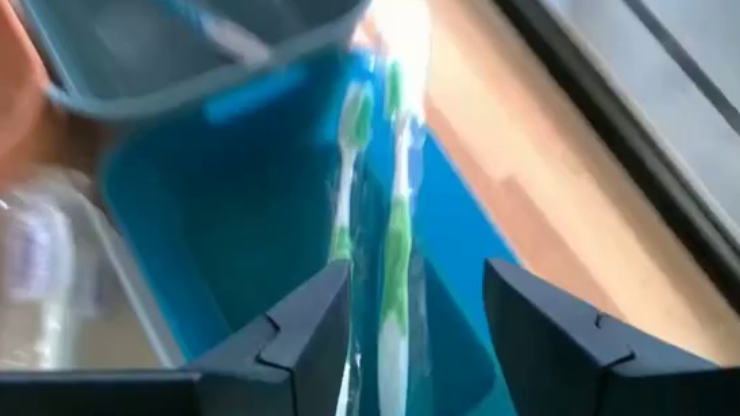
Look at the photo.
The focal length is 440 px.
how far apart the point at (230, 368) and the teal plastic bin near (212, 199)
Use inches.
7.4 inches.
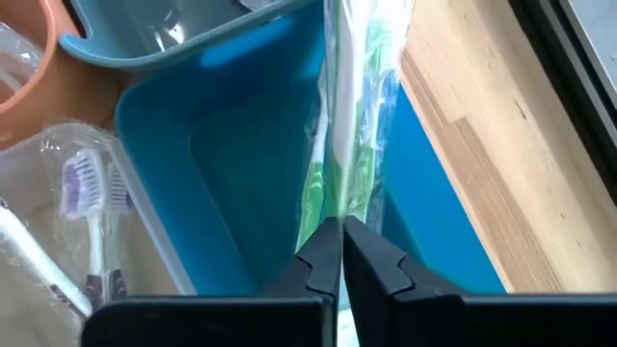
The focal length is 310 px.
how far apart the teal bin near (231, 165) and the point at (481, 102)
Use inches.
7.0 inches.
